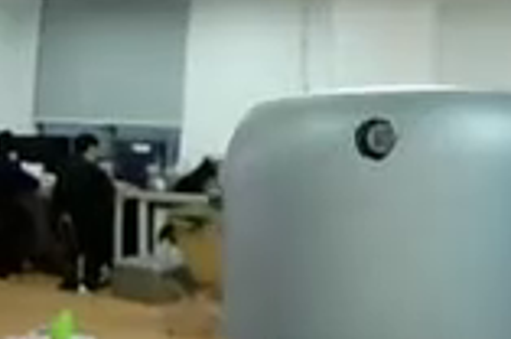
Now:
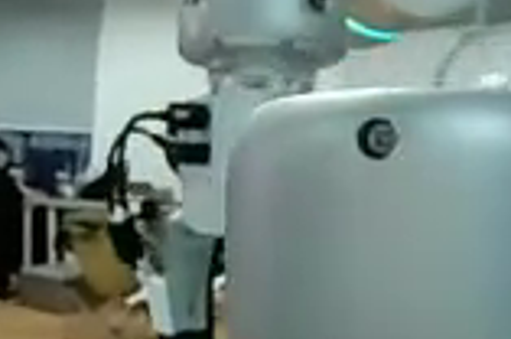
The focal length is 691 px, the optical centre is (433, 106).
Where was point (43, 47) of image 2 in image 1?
[129, 43]
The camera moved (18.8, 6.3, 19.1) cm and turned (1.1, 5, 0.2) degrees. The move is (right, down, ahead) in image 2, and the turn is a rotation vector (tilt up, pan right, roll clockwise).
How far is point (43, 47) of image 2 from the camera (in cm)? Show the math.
In image 1: (129, 43)
Lens distortion: too large to triangulate
Depth by eye: about 506.5 cm
